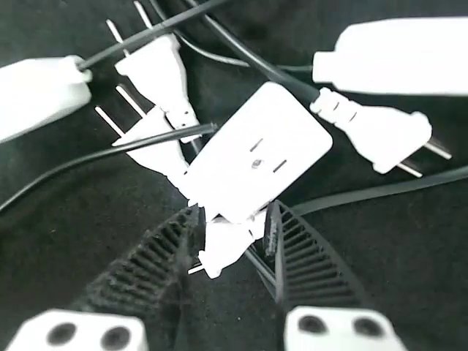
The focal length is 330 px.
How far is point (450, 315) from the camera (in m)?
0.144
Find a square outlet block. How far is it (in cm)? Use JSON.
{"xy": [257, 157], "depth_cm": 11.3}
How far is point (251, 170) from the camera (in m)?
0.115
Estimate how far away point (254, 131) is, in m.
0.110
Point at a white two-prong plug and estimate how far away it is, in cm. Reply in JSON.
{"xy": [219, 251], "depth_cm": 13.0}
